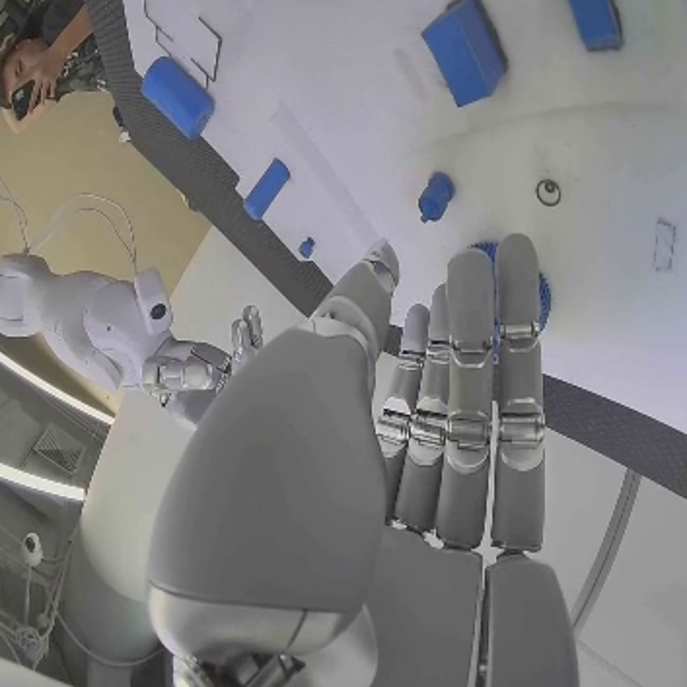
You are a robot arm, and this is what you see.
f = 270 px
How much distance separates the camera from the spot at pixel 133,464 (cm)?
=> 90.9cm from the camera.
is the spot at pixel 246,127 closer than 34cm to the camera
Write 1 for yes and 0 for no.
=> 1
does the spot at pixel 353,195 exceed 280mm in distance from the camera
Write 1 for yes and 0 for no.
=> 0
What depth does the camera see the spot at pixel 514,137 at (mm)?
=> Close to 77mm.
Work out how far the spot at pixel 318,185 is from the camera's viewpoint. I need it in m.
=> 0.173m from the camera.
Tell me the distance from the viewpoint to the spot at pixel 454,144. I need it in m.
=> Roughly 0.098m.
